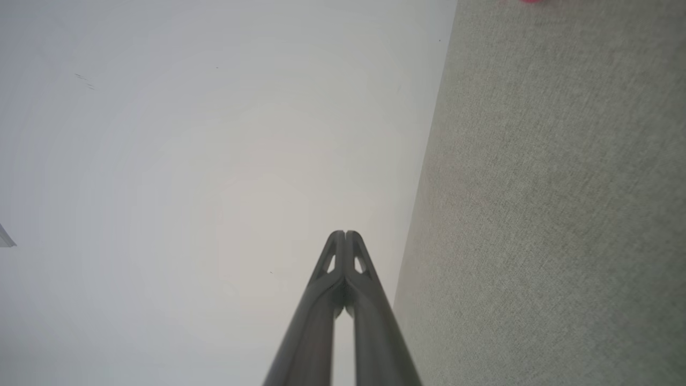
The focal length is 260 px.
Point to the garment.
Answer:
(530,1)

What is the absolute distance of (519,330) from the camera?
172mm

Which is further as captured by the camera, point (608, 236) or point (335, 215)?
point (335, 215)

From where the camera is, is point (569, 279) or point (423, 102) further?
point (423, 102)

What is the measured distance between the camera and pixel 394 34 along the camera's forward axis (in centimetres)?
48.6

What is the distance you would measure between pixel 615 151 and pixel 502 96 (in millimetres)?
97

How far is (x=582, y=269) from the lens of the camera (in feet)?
0.42

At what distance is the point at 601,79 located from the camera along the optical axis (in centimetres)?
11.9

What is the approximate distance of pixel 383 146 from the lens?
58.1 centimetres

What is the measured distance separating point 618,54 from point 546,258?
10.8 cm

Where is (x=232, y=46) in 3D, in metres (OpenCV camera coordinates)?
(-0.192, -0.257, 0.455)

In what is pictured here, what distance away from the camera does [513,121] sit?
182 millimetres

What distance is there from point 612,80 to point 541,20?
70mm

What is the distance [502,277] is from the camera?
0.19 metres

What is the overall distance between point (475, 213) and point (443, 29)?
0.41 metres

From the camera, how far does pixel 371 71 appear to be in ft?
1.69

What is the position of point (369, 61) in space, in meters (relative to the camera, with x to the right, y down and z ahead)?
(0.054, -0.255, 0.508)
